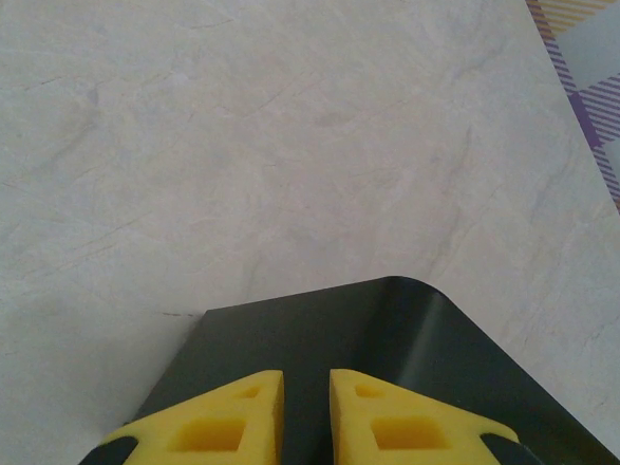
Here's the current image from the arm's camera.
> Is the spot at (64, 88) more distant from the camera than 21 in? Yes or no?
No
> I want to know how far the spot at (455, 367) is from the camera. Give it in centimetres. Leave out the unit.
10.9
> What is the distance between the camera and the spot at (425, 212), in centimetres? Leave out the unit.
37.1
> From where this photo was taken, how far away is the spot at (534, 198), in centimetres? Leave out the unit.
47.2
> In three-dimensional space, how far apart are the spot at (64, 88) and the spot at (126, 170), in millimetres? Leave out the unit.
57
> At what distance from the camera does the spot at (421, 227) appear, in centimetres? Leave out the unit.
36.5
